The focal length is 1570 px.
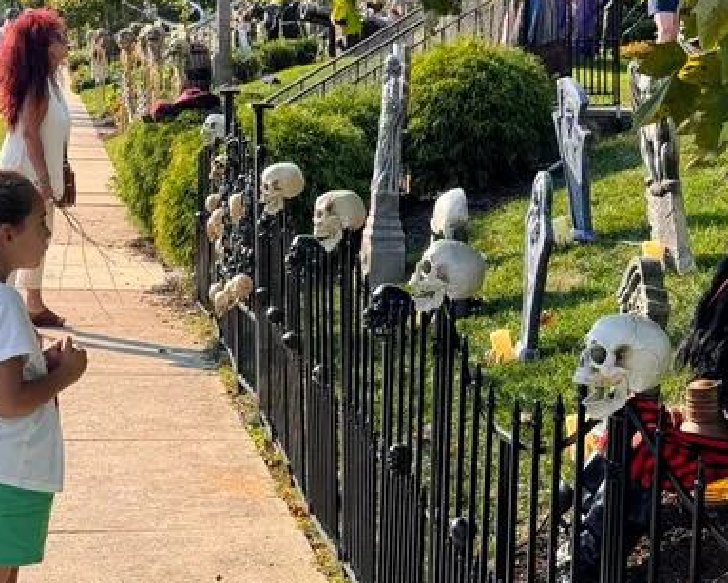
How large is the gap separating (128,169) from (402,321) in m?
9.43

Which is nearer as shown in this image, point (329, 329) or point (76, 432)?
point (329, 329)

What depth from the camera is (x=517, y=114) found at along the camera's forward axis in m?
12.3

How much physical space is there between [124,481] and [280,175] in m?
1.44

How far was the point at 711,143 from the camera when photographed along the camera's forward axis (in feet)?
9.49

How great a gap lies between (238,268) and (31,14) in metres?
1.78

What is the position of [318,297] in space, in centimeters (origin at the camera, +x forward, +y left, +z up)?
(581, 17, -2)

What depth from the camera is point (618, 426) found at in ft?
9.54

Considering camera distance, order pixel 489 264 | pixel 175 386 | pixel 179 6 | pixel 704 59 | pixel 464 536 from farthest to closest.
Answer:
pixel 179 6, pixel 489 264, pixel 175 386, pixel 464 536, pixel 704 59

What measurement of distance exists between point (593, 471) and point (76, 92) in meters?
35.7

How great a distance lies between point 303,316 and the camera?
651 cm

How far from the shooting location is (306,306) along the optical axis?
5980mm

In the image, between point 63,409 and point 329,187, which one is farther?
point 329,187

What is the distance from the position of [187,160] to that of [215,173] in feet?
6.77

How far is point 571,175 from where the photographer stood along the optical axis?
9.30 meters

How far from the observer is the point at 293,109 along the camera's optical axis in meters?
11.8

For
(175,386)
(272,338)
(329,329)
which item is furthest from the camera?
(175,386)

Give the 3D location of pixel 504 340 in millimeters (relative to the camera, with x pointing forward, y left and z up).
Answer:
(7354, -659, -231)

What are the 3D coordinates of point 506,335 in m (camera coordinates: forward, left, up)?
(7.39, -0.67, -0.21)

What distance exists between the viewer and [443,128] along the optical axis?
12.1 m

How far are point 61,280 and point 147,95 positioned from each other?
9.39 metres

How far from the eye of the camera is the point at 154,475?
660 centimetres

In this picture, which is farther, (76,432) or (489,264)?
(489,264)
